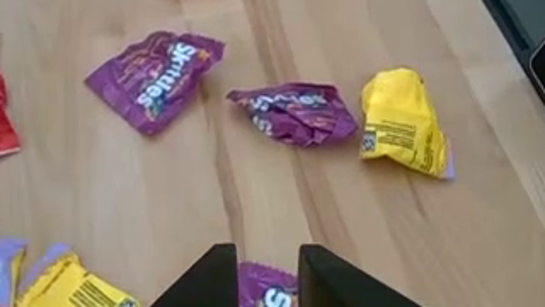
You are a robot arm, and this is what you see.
Query: Depth to the spot at column 48, row 130, please.
(A) 1112 millimeters (B) 208 millimeters (C) 636 millimeters (D) 364 millimeters
Result: (D) 364 millimeters
Query: Say how far the spot at column 48, row 130 is from the spot at column 135, row 108.
(A) 124 millimeters (B) 61 millimeters
Result: (B) 61 millimeters
Query: Depth to the spot at column 518, row 28, please.
(A) 440 millimeters (B) 214 millimeters
Result: (A) 440 millimeters
Query: Find the depth of the spot at column 135, row 108.
(A) 372 millimeters (B) 221 millimeters
Result: (A) 372 millimeters
Query: i need the depth for the spot at column 263, row 91
(A) 920 millimeters (B) 245 millimeters (C) 380 millimeters (D) 592 millimeters
Result: (C) 380 millimeters
Query: I need the actual distance from the spot at column 518, row 28 to the spot at column 421, row 239, not the on-screen one.
(A) 204 millimeters (B) 320 millimeters
Result: (A) 204 millimeters
